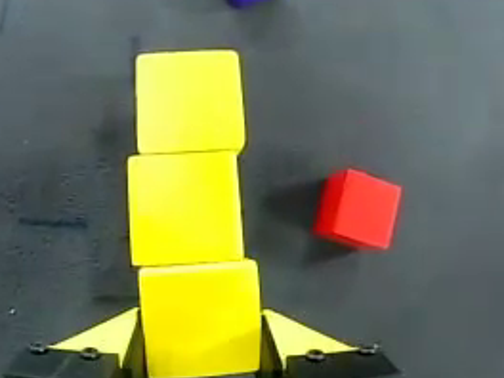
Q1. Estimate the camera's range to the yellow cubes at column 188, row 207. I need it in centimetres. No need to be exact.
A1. Close to 10cm.

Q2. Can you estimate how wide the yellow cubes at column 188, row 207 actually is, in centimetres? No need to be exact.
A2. My estimate is 3cm.

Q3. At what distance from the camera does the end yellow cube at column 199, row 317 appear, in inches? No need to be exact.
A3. Approximately 4in.

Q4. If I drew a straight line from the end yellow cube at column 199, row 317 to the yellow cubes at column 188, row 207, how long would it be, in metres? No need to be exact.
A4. Approximately 0.03m.

